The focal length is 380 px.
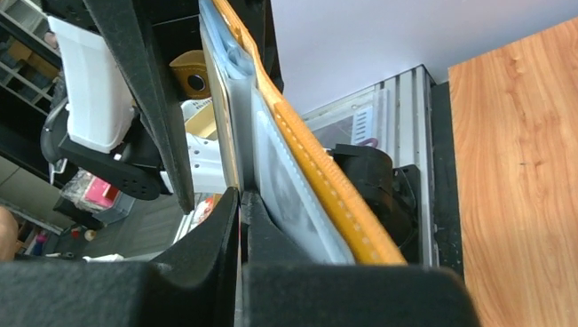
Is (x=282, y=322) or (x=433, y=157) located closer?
(x=282, y=322)

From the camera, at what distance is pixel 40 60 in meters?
3.81

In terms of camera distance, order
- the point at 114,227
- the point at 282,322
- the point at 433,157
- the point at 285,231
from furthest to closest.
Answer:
1. the point at 114,227
2. the point at 433,157
3. the point at 285,231
4. the point at 282,322

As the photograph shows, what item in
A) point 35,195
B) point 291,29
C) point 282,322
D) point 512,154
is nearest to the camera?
point 282,322

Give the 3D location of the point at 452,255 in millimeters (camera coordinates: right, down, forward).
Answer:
(189, 106, 463)

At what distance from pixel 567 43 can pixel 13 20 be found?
444.7 cm

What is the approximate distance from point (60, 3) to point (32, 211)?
14.822 ft

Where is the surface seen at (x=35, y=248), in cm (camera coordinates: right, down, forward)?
(-288.9, 96.9, 415.0)

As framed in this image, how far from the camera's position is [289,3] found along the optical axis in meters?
0.61

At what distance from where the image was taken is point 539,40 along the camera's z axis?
0.54 m

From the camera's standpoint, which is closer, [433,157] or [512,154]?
[512,154]

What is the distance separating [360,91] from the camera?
28.72 inches

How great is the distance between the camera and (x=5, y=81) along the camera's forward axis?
12.123 ft

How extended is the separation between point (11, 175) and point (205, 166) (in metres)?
4.13

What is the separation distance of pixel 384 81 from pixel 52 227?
448.5 cm

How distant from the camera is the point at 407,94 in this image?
2.121 feet

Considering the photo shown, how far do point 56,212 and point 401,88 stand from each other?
430.5 centimetres

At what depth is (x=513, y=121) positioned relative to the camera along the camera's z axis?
49.4cm

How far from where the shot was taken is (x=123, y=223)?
3334 mm

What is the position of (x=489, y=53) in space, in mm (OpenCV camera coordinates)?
(297, -164, 582)

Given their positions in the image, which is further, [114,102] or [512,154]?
[512,154]

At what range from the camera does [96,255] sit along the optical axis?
332.0cm

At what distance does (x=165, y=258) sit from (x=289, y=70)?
2.206ft
